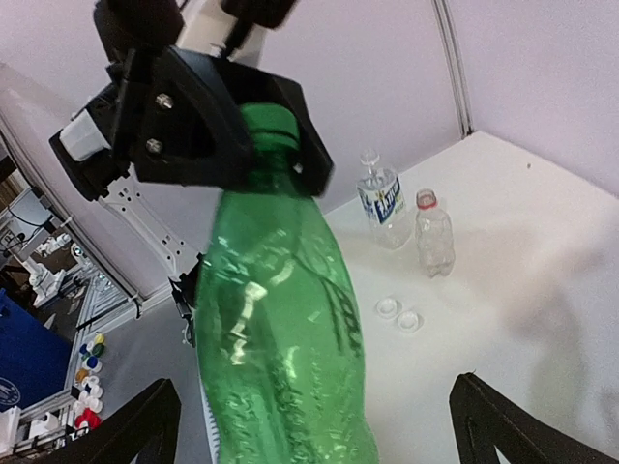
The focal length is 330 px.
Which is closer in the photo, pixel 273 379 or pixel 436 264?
pixel 273 379

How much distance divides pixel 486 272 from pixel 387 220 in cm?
19.2

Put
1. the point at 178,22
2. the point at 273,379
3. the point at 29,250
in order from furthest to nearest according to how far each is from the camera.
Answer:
1. the point at 29,250
2. the point at 178,22
3. the point at 273,379

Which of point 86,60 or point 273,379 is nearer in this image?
point 273,379

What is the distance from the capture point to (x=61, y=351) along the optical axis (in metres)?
0.956

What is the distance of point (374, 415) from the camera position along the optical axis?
0.387m

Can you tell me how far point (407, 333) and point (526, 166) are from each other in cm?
47.9

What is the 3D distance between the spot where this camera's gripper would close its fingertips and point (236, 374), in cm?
2.6

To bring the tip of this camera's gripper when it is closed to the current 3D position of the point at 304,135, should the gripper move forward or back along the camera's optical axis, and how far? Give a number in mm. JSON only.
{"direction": "forward", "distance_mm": 35}

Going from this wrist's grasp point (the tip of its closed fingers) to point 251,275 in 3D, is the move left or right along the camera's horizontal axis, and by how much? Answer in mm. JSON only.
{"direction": "left", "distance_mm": 20}

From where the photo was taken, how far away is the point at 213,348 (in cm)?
10.3

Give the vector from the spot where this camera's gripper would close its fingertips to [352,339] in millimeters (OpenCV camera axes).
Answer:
(12, -18, 8)

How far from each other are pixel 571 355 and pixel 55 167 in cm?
99.0

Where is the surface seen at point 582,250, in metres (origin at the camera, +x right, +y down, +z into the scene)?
(0.453, 0.033, 0.420)

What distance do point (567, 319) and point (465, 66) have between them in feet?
2.190

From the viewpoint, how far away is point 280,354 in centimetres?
9.2

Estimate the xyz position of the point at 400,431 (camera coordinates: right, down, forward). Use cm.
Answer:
(11.4, 25.5, 35.6)

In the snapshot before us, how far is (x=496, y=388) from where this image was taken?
1.130 ft

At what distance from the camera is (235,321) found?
10.1cm

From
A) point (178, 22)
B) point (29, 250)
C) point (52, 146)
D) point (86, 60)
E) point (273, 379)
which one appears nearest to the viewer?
point (273, 379)

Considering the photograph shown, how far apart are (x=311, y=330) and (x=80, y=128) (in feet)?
1.307

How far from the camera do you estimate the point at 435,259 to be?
0.495 meters

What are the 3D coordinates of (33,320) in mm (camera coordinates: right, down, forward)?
(-1044, 337, 903)

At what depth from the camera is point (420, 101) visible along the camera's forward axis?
2.559ft

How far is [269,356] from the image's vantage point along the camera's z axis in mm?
93

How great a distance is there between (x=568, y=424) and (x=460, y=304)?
0.247m

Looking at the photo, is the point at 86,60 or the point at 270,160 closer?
the point at 270,160
